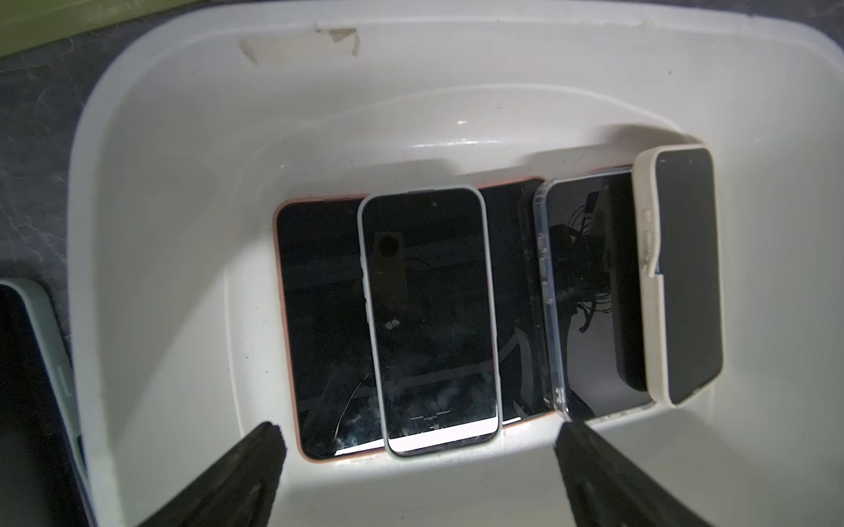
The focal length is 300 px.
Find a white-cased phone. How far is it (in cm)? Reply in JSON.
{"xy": [429, 319], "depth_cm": 17.0}
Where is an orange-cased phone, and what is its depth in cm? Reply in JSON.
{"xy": [319, 319], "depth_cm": 16.7}
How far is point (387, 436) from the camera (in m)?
0.172
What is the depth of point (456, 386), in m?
0.175
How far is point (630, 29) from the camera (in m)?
0.123
